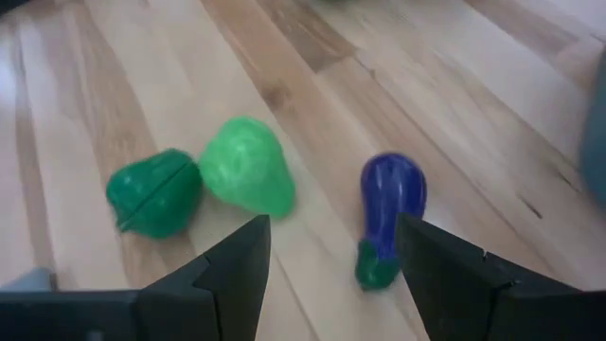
Scanning the photo from its right edge to its left, does the centre come before or after the dark green toy?

Before

Turn this photo 90° to the right: does the dark green toy end up above or below the purple eggplant?

Above

